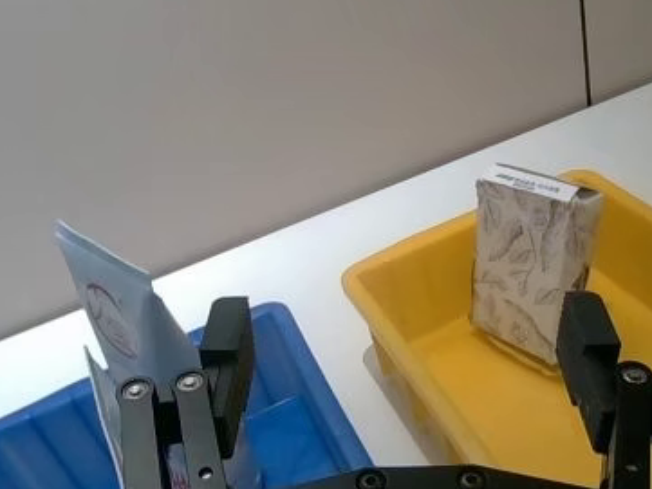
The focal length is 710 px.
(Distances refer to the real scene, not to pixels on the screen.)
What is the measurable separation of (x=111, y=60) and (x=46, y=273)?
17.2 centimetres

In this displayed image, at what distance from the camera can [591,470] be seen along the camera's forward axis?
34.9 centimetres

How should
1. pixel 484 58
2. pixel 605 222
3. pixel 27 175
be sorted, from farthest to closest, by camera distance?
pixel 484 58 → pixel 27 175 → pixel 605 222

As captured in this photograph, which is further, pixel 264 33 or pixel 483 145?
pixel 483 145

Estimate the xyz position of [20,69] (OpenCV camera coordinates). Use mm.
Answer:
(-202, -116, 484)

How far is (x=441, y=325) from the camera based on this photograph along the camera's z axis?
452mm

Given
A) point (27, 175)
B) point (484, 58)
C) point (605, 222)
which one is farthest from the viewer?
point (484, 58)

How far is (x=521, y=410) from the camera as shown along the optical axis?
0.388 metres

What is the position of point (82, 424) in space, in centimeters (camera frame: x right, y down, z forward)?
(-13.2, 9.8, 39.8)

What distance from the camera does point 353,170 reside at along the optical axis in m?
0.620

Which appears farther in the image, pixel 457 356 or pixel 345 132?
pixel 345 132

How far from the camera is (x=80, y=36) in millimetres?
486

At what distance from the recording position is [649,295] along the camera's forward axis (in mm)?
405

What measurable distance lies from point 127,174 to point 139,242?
2.33 inches

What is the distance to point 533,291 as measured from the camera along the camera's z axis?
0.384 meters

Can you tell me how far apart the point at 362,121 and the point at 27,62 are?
25.3cm

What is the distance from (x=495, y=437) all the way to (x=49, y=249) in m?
0.358

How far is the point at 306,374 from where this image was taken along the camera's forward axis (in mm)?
368

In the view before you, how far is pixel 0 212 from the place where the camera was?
0.522 meters

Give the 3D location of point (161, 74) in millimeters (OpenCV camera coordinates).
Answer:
(-117, -122, 518)

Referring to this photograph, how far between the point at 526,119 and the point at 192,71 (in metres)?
0.313

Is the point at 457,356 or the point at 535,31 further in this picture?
the point at 535,31

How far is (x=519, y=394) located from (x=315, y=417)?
118 millimetres
